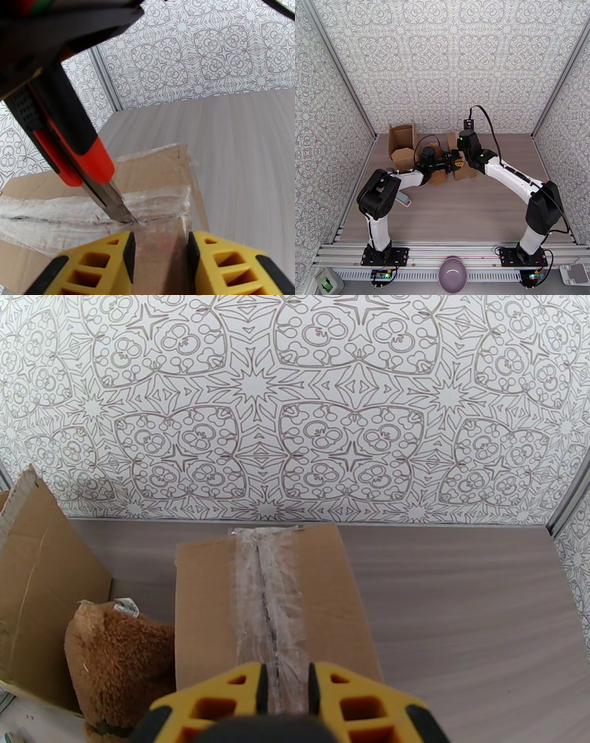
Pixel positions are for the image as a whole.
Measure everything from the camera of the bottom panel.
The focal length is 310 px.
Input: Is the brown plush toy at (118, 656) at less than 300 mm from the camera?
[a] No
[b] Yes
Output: [b]
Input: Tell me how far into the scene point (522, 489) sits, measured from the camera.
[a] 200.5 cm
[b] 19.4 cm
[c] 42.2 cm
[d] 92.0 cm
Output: [c]
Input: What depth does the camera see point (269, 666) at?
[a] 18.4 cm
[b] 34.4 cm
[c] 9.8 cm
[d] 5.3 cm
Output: [a]
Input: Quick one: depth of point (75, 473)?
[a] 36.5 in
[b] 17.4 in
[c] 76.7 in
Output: [b]
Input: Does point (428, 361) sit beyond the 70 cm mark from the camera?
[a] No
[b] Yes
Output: [a]
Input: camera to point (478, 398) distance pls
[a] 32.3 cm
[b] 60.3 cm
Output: [a]
